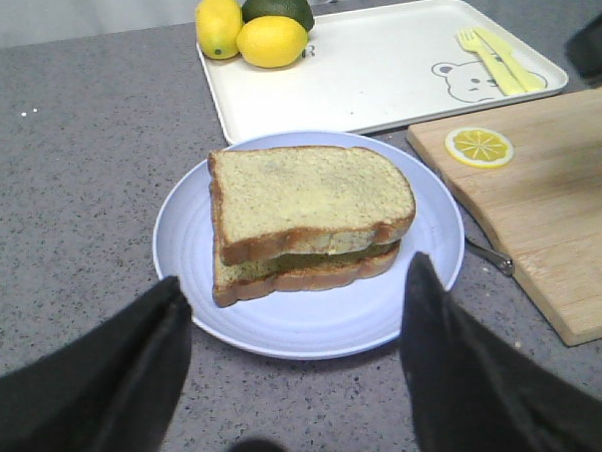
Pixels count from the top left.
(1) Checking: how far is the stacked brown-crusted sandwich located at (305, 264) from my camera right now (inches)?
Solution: 13.4 in or so.
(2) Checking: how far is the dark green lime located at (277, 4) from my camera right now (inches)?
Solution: 22.4 in or so.
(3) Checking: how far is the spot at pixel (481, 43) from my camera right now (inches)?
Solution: 23.5 in or so.
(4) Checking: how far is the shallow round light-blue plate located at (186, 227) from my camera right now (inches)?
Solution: 15.1 in or so.
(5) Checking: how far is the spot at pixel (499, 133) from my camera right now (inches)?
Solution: 17.7 in or so.
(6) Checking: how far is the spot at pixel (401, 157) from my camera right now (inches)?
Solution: 16.1 in or so.
